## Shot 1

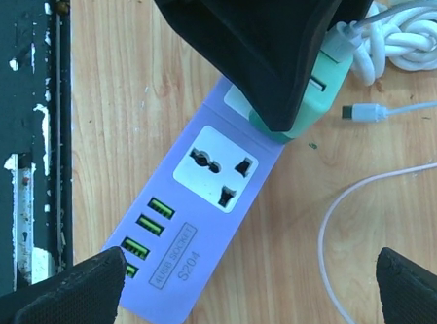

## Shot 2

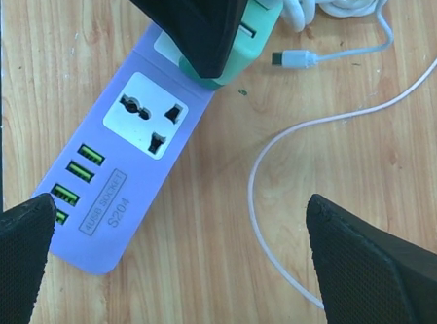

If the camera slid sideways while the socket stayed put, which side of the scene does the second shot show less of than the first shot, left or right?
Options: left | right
left
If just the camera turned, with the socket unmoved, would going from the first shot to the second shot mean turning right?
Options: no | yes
yes
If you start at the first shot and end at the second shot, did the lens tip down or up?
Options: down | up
down
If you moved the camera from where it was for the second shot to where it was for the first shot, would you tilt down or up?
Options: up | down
up
